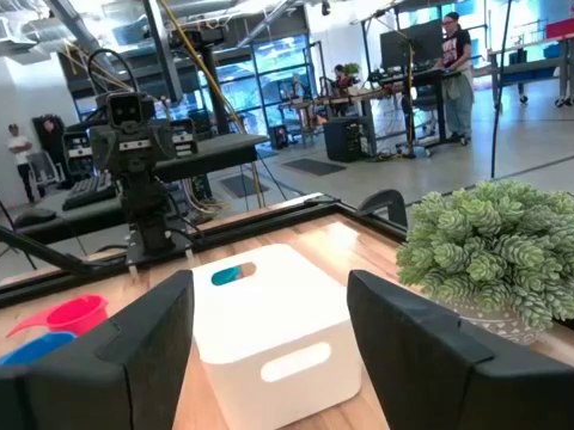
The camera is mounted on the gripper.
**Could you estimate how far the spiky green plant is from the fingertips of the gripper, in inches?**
About 11.0 in.

